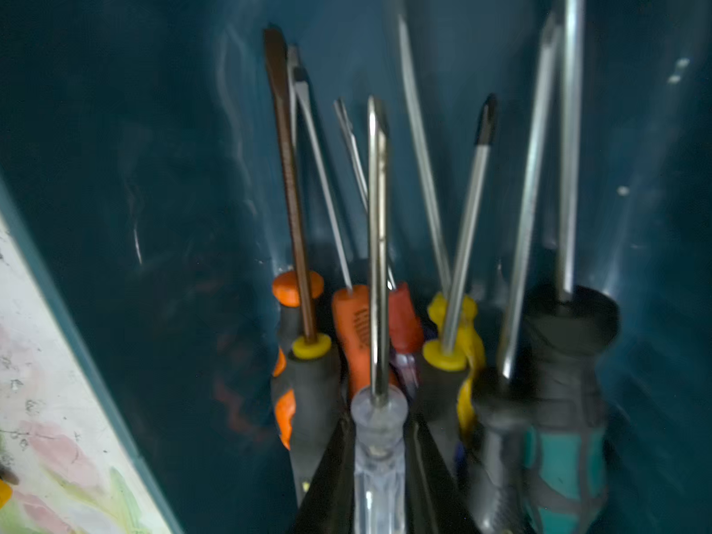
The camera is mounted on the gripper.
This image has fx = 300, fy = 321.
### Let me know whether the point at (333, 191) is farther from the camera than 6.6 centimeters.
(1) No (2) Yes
2

